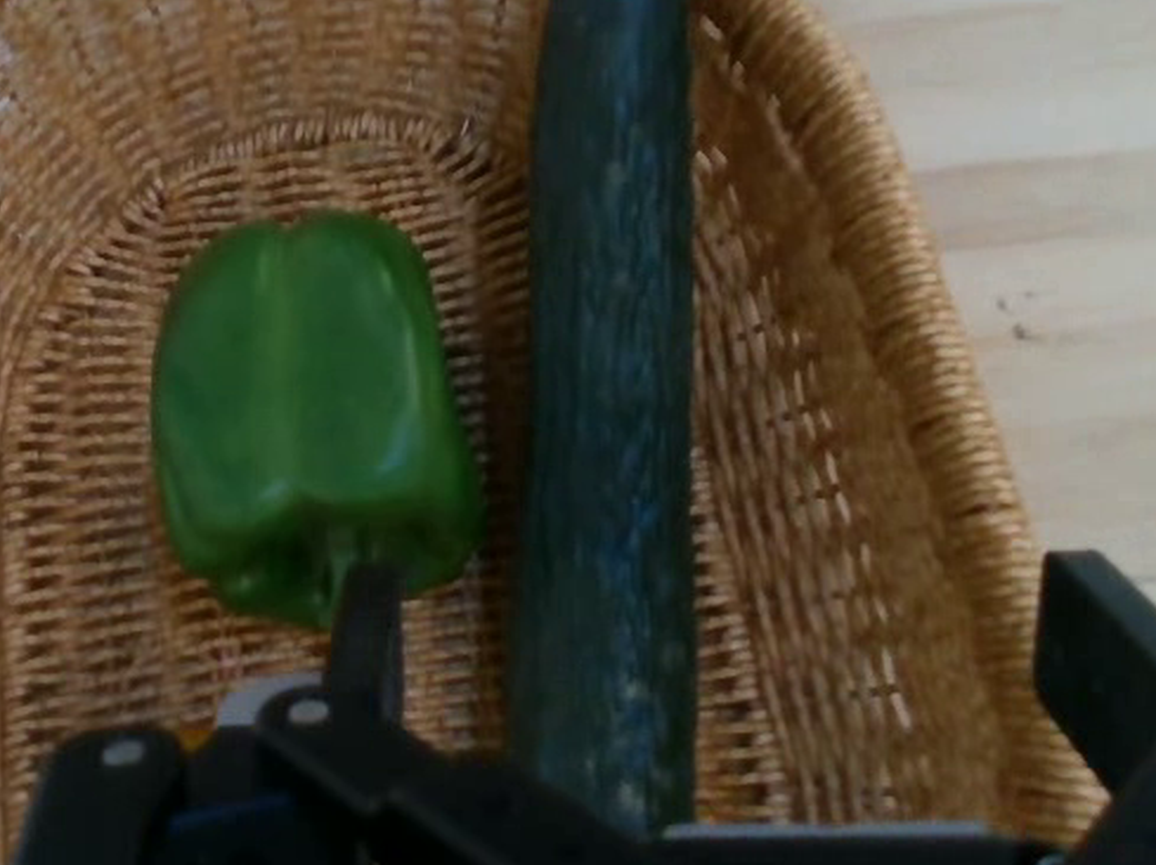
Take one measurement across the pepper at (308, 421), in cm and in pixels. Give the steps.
Real span ≈ 6.6 cm
Edges: (152, 461), (450, 385)
Apparent span = √((450 - 152)² + (461 - 385)²) = 308 px
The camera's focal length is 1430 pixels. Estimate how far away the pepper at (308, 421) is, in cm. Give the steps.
Depth = focal length × real span / apparent span = 1430 × 6.6 / 308 = 30.6 cm
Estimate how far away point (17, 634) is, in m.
0.342
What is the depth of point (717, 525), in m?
0.337
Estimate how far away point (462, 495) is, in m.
0.301
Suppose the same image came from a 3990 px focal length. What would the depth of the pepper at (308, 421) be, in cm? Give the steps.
Depth = focal length × real span / apparent span = 3990 × 6.6 / 308 = 85.5 cm
